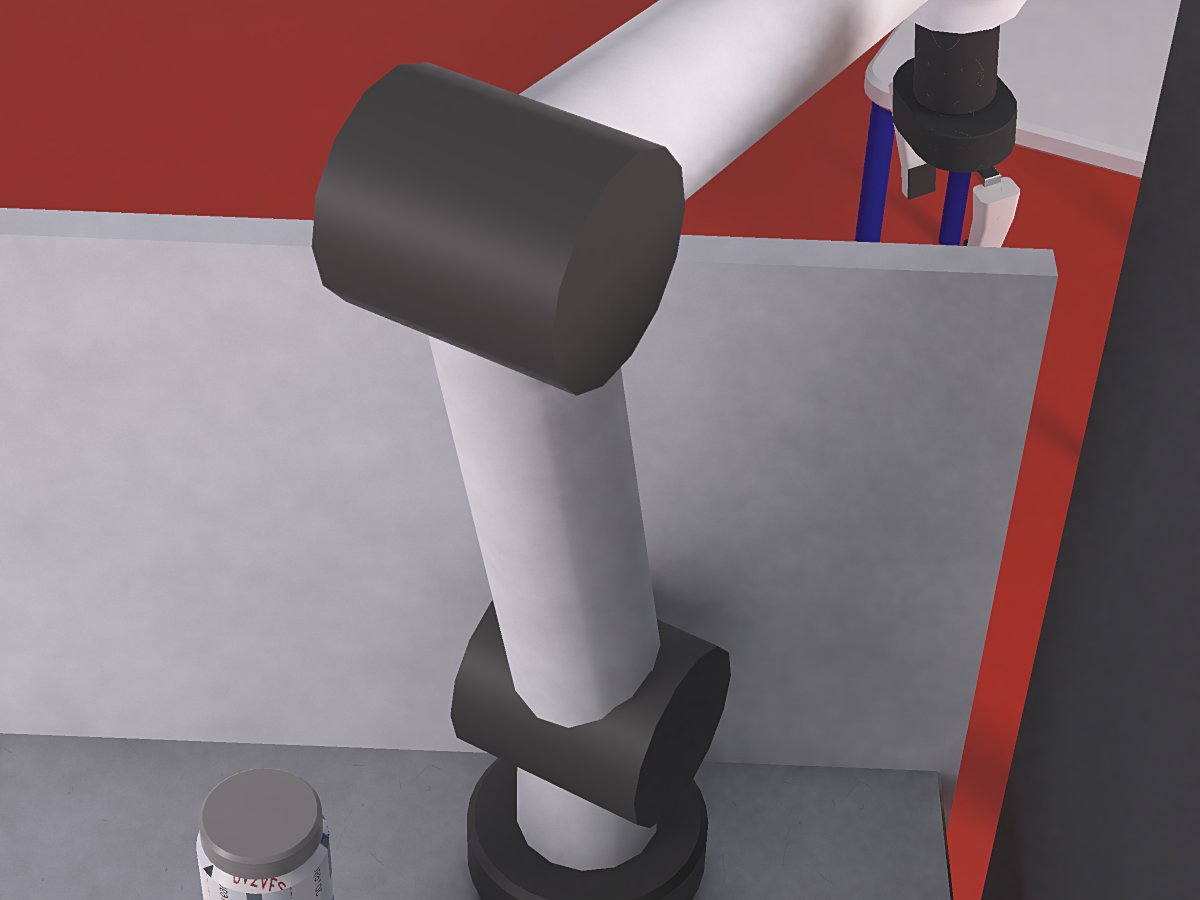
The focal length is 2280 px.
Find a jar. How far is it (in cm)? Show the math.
Location: (264, 839)
Endpoints: (198, 834), (328, 834)
Apparent size = 328 − 198 = 130 px
True size ≈ 5.9 cm
Depth = focal length × true size / apparent size = 2280 × 5.9 / 130 = 103.5 cm
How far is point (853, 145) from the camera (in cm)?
310.9
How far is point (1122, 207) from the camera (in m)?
3.017
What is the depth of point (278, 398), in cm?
108.5
